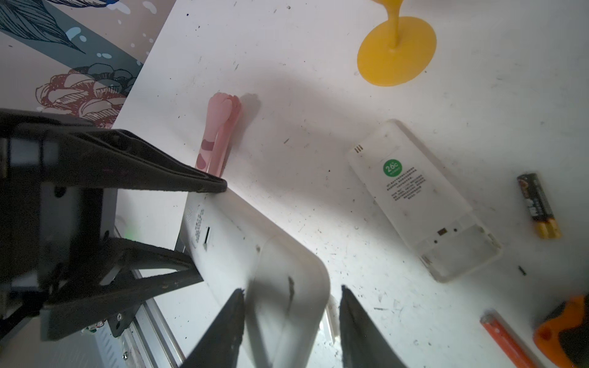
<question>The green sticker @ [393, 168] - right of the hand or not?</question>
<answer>yes</answer>
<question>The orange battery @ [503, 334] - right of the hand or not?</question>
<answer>yes</answer>
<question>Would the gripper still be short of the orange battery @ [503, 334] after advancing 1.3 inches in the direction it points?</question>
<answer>no</answer>
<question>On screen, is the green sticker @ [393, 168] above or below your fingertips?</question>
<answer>above</answer>
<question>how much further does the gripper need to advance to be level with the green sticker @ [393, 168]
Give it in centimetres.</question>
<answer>10.4 centimetres</answer>
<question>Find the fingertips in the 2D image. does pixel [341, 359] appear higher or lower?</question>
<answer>lower</answer>
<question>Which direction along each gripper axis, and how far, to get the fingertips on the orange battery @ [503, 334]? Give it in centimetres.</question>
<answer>14.4 centimetres to the right, 6.3 centimetres down and 1.8 centimetres forward</answer>
